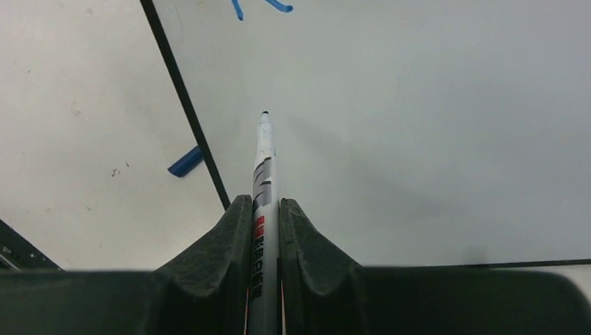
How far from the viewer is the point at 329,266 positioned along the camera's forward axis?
8.2cm

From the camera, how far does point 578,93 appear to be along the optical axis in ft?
0.649

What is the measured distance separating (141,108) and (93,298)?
0.392m

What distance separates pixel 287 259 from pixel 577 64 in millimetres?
180

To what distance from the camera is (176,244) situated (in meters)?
0.360

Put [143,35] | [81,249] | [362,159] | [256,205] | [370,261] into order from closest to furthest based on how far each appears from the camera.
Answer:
[256,205] → [362,159] → [370,261] → [81,249] → [143,35]

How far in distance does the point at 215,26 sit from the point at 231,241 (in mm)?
118

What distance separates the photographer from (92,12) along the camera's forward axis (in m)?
0.416

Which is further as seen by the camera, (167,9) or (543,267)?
(543,267)

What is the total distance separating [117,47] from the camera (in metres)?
0.404

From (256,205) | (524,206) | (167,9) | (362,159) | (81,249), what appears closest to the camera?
(256,205)

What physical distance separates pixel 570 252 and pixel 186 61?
11.63 inches

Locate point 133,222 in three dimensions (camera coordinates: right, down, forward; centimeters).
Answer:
(-15.9, 5.4, 36.9)

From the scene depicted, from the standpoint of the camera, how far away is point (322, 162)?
0.773 feet

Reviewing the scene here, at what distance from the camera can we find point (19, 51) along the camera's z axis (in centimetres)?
42.2

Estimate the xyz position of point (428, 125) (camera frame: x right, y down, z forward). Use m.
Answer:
(0.072, -0.023, 0.214)

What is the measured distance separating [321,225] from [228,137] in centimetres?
9.9

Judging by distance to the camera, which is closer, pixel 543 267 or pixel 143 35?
pixel 543 267

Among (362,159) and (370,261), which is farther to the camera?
(370,261)

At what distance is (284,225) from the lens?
111mm

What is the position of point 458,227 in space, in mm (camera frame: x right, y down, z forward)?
(113, 42, 275)

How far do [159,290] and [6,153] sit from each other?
0.478 meters

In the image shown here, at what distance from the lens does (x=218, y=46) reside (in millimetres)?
184
